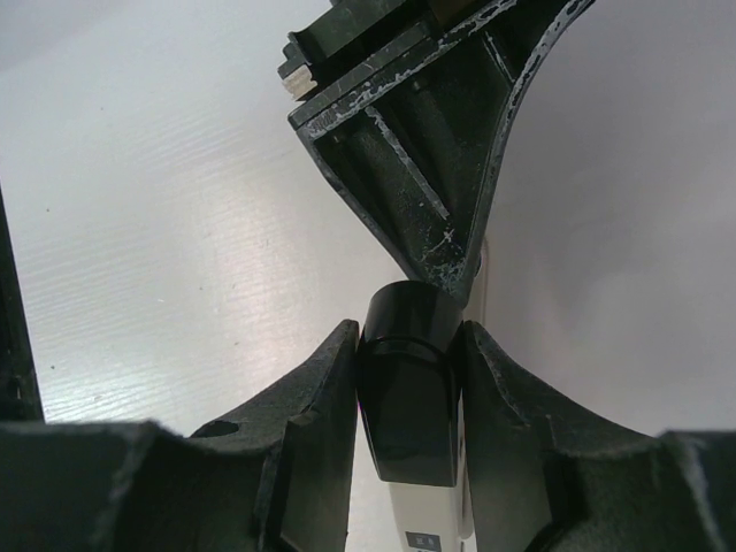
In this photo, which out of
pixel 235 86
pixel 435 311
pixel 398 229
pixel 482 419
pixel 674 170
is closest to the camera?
pixel 482 419

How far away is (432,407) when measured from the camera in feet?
0.42

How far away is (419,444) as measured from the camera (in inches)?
5.43

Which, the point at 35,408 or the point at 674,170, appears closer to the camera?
the point at 674,170

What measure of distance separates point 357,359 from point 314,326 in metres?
0.14

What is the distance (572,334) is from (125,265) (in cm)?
25.0

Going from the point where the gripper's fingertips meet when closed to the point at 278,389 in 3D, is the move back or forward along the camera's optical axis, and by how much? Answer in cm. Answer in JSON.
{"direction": "back", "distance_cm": 5.3}

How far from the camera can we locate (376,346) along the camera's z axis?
0.402 feet

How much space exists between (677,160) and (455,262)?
132 mm

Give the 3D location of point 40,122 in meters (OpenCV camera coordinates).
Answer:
(-0.202, -0.095, 0.326)

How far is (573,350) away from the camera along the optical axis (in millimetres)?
223

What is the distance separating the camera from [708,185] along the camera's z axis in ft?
0.68

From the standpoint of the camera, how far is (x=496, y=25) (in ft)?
0.44

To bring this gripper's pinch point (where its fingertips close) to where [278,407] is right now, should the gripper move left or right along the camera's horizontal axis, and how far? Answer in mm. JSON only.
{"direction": "left", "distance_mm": 28}

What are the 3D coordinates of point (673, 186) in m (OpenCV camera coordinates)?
(0.140, -0.041, 0.213)

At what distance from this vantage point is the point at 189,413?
0.28 m

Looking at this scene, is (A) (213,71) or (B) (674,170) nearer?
(B) (674,170)

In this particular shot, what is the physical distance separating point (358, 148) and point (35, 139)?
0.876 feet

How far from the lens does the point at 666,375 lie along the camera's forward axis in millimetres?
210

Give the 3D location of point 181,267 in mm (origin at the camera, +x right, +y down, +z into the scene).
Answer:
(-104, -5, 290)

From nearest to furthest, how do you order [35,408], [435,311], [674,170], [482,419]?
[482,419], [435,311], [674,170], [35,408]

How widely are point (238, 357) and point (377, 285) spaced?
0.09 m

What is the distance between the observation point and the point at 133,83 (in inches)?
12.08

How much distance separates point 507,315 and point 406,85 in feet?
0.42

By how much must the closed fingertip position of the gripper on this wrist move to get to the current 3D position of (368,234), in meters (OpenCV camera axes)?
(-0.012, -0.039, 0.108)

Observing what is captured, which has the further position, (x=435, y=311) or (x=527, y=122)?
(x=527, y=122)

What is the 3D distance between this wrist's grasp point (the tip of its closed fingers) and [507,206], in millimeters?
115
